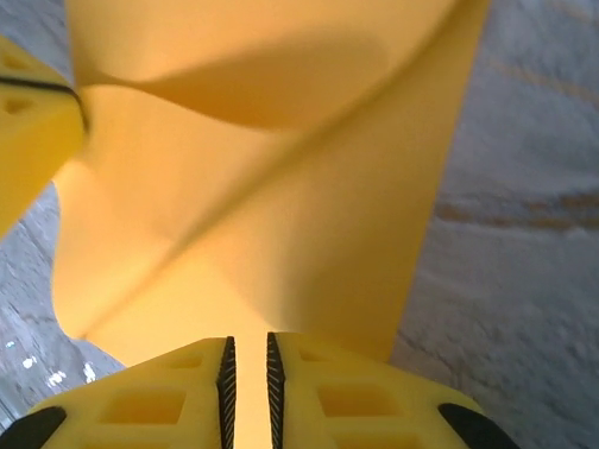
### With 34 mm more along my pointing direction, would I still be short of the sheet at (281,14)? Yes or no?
no

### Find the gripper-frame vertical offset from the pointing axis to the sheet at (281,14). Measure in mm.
up by 64 mm

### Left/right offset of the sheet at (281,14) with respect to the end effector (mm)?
right by 5 mm

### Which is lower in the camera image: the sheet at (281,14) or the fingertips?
the fingertips

